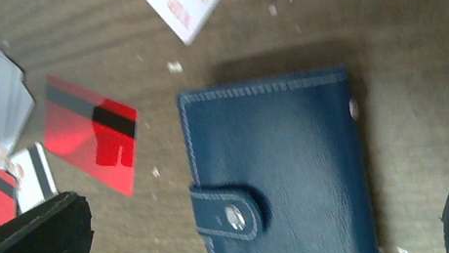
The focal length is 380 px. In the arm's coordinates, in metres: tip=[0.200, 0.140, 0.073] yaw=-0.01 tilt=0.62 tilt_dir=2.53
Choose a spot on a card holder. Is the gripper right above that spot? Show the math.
Card holder: pixel (283, 212)
Going straight down, the gripper lands at: (331, 165)
Gap right in the image ≈ -0.018 m
Gap up in the image ≈ -0.021 m
Image right, in the arm's axes = (cos(yaw), sin(yaw)) = (cos(-0.01), sin(-0.01)) = (1.000, -0.010)
Image up, in the arm's axes = (-sin(yaw), cos(yaw)) = (0.010, 1.000)
Move = gap right × image right + gap up × image up = -0.018 × (1.000, -0.010) + (-0.021) × (0.010, 1.000) = (-0.018, -0.021) m
Target = tip + move = (0.200, 0.140) + (-0.018, -0.021) = (0.182, 0.119) m
Distance to move = √((-0.018)² + (-0.021)²) = 0.028 m
Lined up (within 0.02 m)? 0.028 ≥ 0.02, so no
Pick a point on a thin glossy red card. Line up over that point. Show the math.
Thin glossy red card: pixel (90, 127)
Going straight down, the gripper lands at: (331, 165)
Gap right in the image ≈ -0.159 m
Gap up in the image ≈ -0.009 m, after correcting for the viewing angle (in raw pixels, the point is above the landing spot)
Image right, in the arm's axes = (cos(yaw), sin(yaw)) = (cos(-0.01), sin(-0.01)) = (1.000, -0.010)
Image up, in the arm's axes = (-sin(yaw), cos(yaw)) = (0.010, 1.000)
Move = gap right × image right + gap up × image up = -0.159 × (1.000, -0.010) + (-0.009) × (0.010, 1.000) = (-0.159, -0.007) m
Target = tip + move = (0.200, 0.140) + (-0.159, -0.007) = (0.041, 0.133) m
Distance to move = √((-0.159)² + (-0.007)²) = 0.159 m
Already lined up (within 0.02 m)? 0.159 ≥ 0.02, so no
